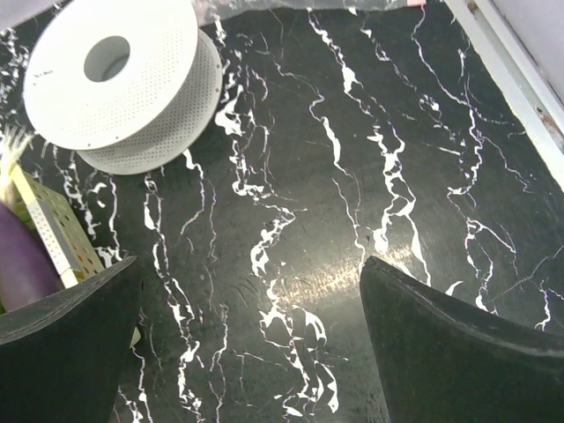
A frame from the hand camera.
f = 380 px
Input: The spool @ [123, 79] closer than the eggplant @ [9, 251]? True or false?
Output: false
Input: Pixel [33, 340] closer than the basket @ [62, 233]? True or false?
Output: true
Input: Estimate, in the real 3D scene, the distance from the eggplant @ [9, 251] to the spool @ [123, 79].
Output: Straight line: 7.2 in.
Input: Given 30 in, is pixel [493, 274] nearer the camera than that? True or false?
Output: true
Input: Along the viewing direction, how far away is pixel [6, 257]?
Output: 11.2 in, roughly.
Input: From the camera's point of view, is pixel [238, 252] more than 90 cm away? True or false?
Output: false
